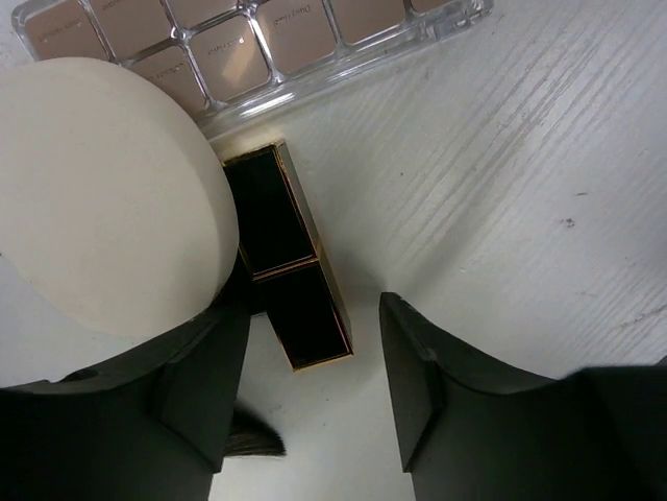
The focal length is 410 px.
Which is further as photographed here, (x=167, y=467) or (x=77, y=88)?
(x=77, y=88)

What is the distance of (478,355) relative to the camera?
88 millimetres

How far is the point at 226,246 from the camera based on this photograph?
12.2 centimetres

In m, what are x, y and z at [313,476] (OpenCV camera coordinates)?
(-0.011, 0.101, 0.186)

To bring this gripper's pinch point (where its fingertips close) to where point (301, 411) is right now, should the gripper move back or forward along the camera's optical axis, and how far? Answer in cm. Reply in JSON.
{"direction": "forward", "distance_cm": 2.4}

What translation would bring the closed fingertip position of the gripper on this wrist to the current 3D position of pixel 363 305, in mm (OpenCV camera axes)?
(16, 3, 7)

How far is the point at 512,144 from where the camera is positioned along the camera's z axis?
0.137m

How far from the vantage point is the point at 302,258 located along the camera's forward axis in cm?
13.1

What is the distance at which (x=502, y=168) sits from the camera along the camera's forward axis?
0.457ft

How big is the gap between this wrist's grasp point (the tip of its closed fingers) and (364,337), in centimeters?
2.6

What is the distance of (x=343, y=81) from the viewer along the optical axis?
13.0 centimetres

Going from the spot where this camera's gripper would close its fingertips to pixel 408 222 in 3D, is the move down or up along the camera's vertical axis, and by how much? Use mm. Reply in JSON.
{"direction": "up", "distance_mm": 28}

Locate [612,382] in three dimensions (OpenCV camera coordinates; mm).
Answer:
(23, 11, 34)

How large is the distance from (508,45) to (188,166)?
104mm

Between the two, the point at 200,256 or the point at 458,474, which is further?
the point at 200,256

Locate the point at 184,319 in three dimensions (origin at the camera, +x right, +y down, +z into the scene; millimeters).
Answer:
(-48, 20, 130)

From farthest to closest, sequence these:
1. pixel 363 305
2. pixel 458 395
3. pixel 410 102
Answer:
1. pixel 363 305
2. pixel 410 102
3. pixel 458 395

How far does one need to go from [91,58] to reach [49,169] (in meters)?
0.033

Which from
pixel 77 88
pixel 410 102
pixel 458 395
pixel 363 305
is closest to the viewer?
pixel 458 395

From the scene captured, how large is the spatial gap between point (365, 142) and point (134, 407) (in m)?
0.104

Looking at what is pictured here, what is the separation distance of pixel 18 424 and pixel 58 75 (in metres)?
0.100

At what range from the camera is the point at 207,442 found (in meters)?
0.102

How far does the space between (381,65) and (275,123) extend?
39 millimetres

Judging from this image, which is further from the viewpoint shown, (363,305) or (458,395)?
(363,305)

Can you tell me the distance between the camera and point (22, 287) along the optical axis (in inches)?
6.05

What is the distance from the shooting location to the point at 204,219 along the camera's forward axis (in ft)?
0.383
